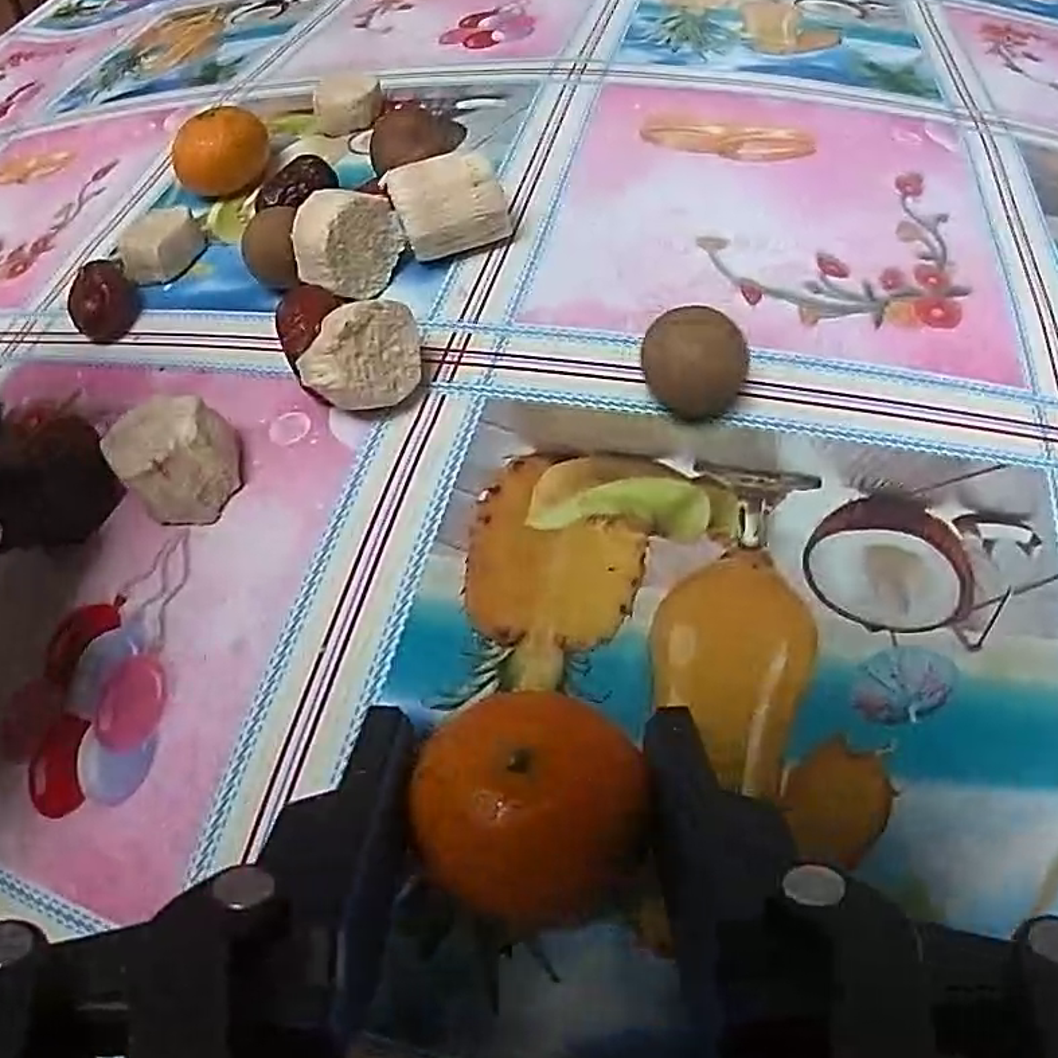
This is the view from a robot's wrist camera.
If you cropped inward from the right edge of this photo, which would be cut off first, the orange fruit at pixel (526, 792) or the small brown round fruit at pixel (690, 348)?
the small brown round fruit
Hauling the small brown round fruit at pixel (690, 348) over to the orange fruit at pixel (526, 792), which side of the small brown round fruit at pixel (690, 348) is the trailing side, left or right?
right
